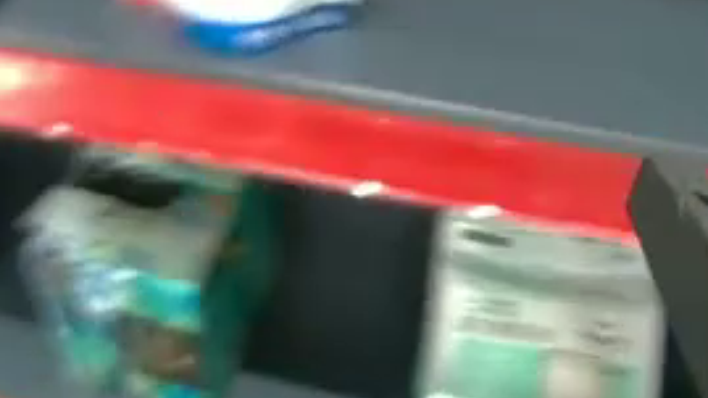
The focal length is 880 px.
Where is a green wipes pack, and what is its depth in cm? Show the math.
Position in the image: (543, 328)
Edge pixels: (423, 367), (655, 397)
Size in the image = √((655 − 423)² + (397 − 367)²) = 234 px
Real size ≈ 17.3 cm
Depth = focal length × real size ÷ size in the image = 880 × 17.3 ÷ 234 = 65.1 cm
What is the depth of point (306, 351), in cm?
75.8
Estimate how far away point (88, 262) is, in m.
0.60
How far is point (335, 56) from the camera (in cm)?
42.5
